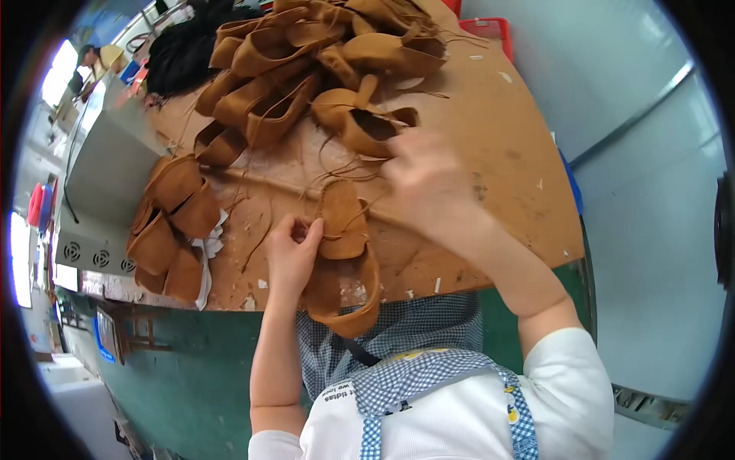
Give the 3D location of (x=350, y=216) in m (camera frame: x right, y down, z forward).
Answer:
(-0.033, -0.021, 0.342)

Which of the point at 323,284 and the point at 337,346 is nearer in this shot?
the point at 323,284

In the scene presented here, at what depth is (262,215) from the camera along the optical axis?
389 millimetres

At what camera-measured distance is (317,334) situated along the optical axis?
469 mm

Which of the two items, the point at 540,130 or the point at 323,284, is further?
the point at 540,130

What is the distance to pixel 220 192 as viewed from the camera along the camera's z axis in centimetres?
39.1

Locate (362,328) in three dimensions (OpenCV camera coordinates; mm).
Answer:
(-15, 132, 302)

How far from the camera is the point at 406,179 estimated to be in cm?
24.6

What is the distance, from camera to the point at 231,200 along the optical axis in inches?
15.43

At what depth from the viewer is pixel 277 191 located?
1.251 ft

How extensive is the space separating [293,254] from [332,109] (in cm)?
25.2

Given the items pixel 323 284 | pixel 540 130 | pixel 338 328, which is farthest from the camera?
pixel 540 130

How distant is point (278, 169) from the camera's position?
399 millimetres

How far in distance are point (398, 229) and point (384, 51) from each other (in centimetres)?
33.9

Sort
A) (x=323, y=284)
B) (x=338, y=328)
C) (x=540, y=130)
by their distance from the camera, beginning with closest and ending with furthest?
(x=338, y=328), (x=323, y=284), (x=540, y=130)

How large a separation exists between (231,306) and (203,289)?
2.60 inches

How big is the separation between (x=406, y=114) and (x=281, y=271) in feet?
1.001

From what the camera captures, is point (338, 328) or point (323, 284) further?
point (323, 284)

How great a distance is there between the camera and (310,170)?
396 millimetres

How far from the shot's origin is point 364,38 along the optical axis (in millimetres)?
343

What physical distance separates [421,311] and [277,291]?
28.3 centimetres

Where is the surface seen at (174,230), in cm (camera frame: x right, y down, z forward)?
(-34.2, -0.2, 29.7)

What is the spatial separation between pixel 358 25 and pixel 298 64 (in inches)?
6.55
